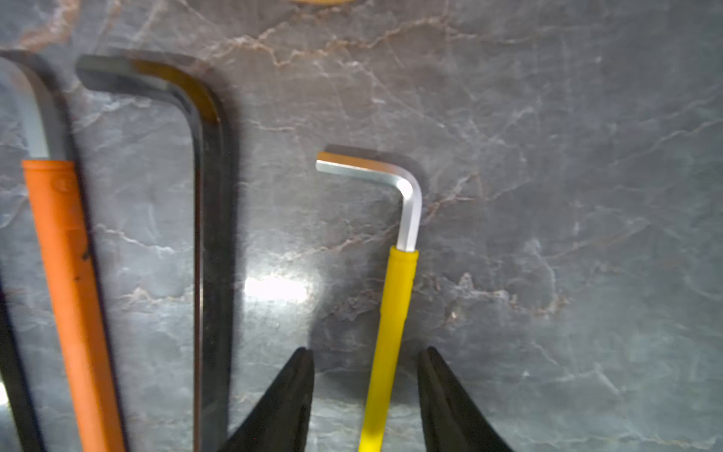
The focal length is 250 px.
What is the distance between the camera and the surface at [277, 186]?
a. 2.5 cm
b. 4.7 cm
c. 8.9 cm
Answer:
c
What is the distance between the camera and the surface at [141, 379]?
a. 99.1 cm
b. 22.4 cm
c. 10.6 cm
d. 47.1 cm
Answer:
c
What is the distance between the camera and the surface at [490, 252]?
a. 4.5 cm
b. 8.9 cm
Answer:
b
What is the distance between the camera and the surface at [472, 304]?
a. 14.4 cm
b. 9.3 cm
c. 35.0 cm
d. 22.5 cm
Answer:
b
